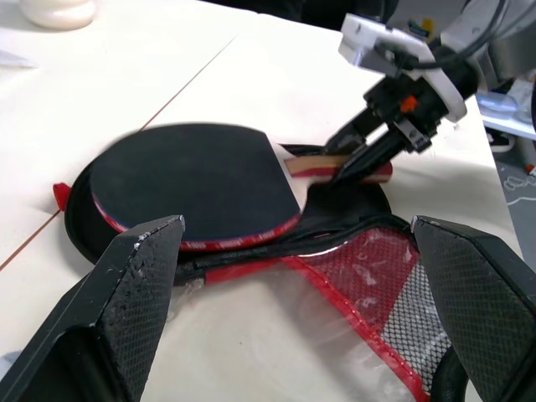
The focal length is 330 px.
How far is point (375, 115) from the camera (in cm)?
27.2
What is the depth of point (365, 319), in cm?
21.4
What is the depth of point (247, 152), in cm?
28.8
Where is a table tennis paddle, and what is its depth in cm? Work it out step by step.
Location: (196, 183)
Edge pixels: (89, 182), (306, 191)
Apparent size = sqrt((306 - 89)^2 + (191 - 182)^2) = 217 px
True size ≈ 16.5 cm
Depth = focal length * true size / apparent size = 330 * 16.5 / 217 = 25.1 cm
